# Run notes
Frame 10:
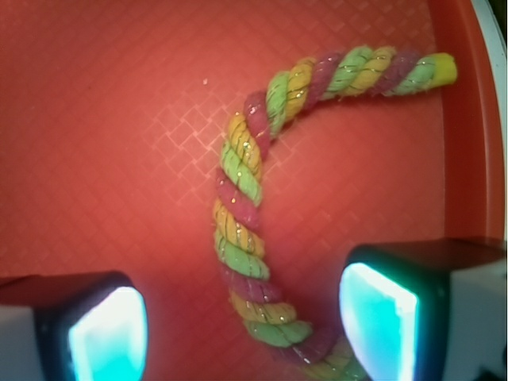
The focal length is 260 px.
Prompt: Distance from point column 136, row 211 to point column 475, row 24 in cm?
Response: Straight line: 16.4 centimeters.

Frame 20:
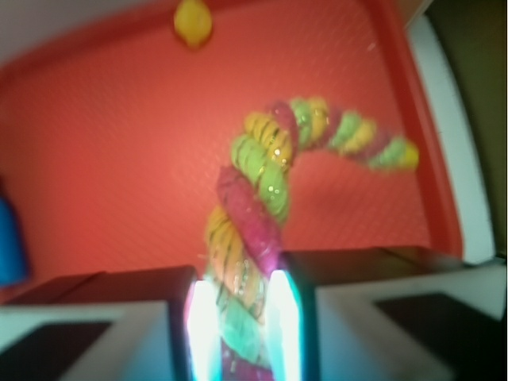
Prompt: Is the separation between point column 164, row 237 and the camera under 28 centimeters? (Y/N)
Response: Y

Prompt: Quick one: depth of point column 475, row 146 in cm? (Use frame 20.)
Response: Looks like 20.3 centimeters.

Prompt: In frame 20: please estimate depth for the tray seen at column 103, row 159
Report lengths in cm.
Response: Estimated at 22.4 centimeters.

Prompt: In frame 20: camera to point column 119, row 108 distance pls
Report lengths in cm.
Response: 22.5 centimeters from the camera.

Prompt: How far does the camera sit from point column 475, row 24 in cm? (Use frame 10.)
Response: Estimated at 9.5 centimeters.

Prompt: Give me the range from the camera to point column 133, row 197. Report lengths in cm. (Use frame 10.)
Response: 10.9 centimeters.

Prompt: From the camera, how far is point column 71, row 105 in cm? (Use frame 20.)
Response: It's roughly 23.0 centimeters from the lens.

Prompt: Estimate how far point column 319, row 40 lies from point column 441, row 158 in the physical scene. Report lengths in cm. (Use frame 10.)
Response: Roughly 7.2 centimeters.

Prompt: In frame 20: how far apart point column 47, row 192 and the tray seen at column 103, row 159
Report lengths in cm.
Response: Around 6.2 centimeters, point to point.

